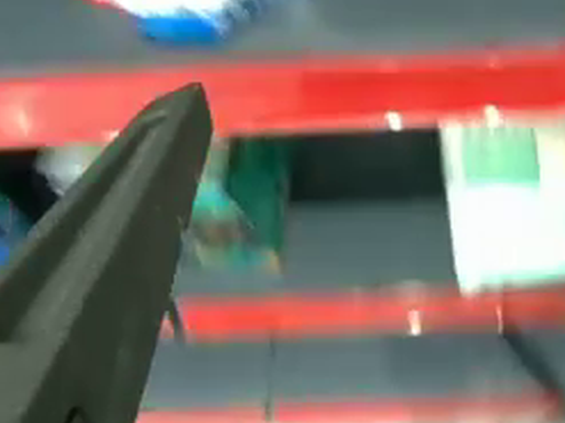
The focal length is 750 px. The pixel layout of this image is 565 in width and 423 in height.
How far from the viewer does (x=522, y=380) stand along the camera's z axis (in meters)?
1.056

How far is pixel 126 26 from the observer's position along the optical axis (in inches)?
15.38

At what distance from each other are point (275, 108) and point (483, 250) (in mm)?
368

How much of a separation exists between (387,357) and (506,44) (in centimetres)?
83.9

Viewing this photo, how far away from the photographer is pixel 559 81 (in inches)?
13.08

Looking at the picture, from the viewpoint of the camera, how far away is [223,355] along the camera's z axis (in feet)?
3.825

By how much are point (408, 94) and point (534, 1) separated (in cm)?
7.6

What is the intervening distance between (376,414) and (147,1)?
2.851 feet

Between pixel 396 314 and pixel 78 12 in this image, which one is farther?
pixel 396 314

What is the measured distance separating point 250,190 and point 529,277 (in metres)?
0.267

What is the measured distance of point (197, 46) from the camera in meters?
0.373

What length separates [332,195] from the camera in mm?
801

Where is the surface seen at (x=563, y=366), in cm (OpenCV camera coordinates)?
(40.4, 22.8, 104.4)

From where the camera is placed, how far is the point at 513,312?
0.708m

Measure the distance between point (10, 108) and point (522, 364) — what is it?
2.789 feet

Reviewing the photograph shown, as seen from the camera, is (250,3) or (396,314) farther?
(396,314)

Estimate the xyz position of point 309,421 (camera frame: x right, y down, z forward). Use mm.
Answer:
(46, 304, 1128)

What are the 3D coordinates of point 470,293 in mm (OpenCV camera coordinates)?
(179, 81, 706)

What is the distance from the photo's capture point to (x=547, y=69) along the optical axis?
1.083 feet

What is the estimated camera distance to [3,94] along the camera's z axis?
405 millimetres
